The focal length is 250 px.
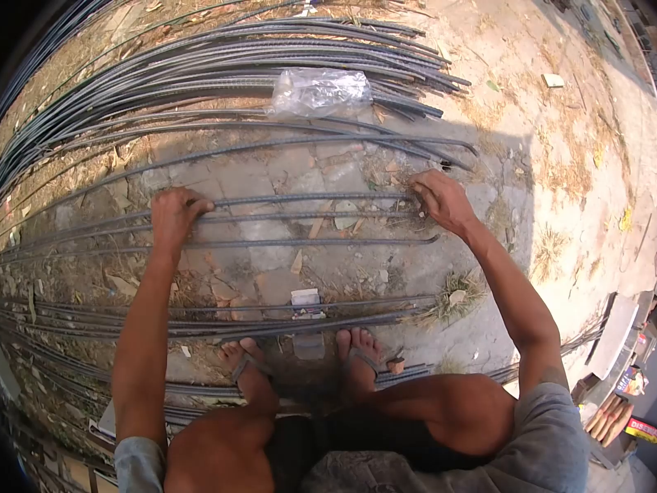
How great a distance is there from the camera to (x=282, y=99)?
0.38 metres

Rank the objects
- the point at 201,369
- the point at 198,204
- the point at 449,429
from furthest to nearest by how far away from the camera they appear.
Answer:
the point at 201,369, the point at 198,204, the point at 449,429

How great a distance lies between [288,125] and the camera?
1.490 feet

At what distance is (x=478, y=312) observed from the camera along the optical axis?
62.1 cm

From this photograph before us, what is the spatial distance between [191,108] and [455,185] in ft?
1.84

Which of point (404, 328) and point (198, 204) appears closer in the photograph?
point (198, 204)

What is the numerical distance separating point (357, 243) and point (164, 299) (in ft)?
1.26

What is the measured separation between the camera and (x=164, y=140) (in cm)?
43.0

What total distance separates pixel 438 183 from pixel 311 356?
46.7 cm

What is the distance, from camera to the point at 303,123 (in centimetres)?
45.7

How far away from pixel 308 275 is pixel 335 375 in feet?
0.84

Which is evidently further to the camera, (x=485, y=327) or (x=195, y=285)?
(x=485, y=327)

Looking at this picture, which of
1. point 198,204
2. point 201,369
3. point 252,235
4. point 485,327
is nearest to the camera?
point 198,204

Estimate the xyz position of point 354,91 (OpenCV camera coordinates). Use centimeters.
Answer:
(4.2, -28.2, 39.4)

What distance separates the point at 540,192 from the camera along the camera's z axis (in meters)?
0.55

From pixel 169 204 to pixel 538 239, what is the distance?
94.7 centimetres

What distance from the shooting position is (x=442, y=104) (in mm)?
485

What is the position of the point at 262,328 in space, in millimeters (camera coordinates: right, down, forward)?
(-142, 171, 504)

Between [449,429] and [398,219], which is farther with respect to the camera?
[398,219]

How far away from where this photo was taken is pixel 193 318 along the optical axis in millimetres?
518

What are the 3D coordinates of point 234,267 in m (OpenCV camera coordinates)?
(-0.198, 0.042, 0.507)

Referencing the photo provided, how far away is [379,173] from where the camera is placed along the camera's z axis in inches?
19.63

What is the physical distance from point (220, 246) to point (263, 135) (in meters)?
0.24
